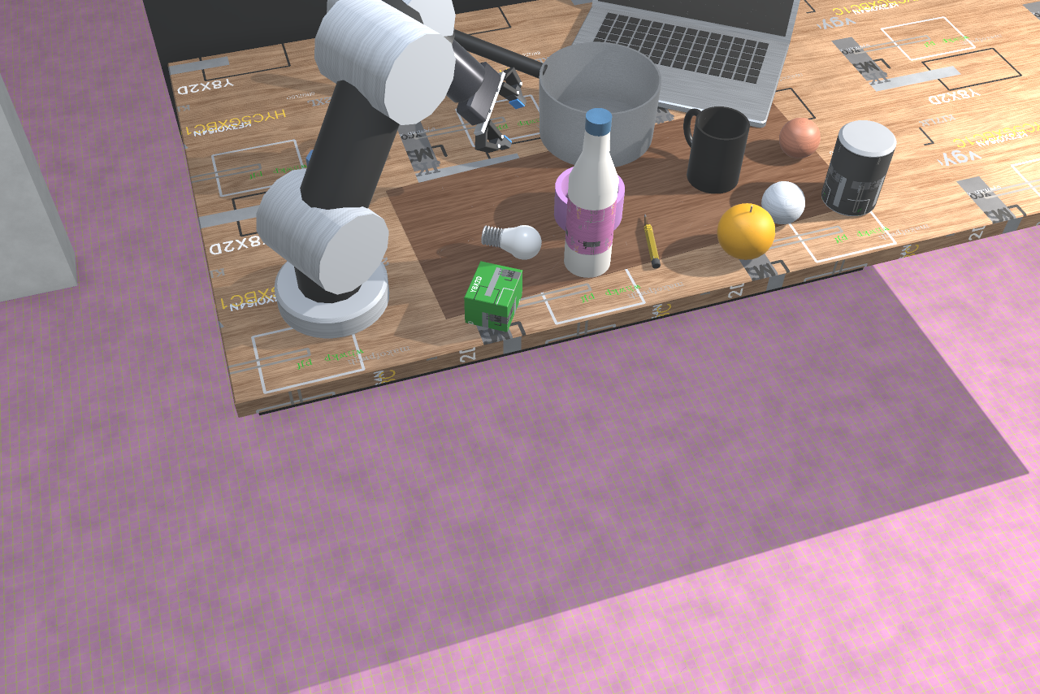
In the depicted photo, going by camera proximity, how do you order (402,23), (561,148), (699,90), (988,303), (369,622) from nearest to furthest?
(402,23) < (561,148) < (699,90) < (369,622) < (988,303)

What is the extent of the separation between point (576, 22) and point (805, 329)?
42.46 inches

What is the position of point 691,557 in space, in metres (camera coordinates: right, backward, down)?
(0.339, -2.144, 0.414)

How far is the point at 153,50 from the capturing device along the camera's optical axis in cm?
324.0

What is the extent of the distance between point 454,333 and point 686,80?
1.983 feet

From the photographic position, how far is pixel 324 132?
1205 mm

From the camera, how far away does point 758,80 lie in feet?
5.419

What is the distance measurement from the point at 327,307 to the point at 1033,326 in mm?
1906

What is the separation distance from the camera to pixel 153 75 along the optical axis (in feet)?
10.371

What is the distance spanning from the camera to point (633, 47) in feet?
5.584

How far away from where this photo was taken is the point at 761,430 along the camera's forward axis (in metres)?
2.349

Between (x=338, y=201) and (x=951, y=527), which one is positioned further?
(x=951, y=527)

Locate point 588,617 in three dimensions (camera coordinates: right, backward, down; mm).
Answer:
(130, -2057, 511)

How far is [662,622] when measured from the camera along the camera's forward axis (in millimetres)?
2053

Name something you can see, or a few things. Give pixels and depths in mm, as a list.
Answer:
- pot [586,89]: 1623 mm
- bulb [513,240]: 1382 mm

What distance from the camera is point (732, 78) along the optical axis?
5.425 feet

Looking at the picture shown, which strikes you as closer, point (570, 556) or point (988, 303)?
point (570, 556)

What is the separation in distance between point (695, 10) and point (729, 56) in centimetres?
10.6
